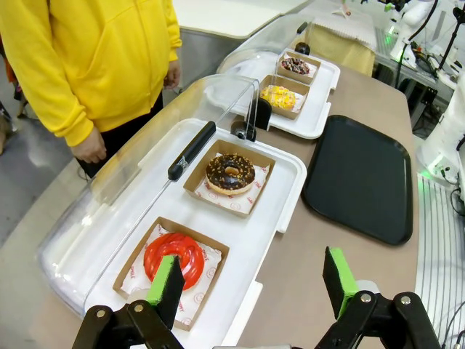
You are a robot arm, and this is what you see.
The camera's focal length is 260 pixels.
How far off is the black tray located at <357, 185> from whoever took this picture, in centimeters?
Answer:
~54.0 cm
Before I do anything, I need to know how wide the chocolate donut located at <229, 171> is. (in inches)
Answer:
~3.6 in
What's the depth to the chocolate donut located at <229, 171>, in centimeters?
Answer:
~50.0 cm
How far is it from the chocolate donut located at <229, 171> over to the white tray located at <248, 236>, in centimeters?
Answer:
~13.0 cm
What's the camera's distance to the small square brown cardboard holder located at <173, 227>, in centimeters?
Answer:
~41.6 cm
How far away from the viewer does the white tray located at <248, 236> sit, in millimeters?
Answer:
~446 mm
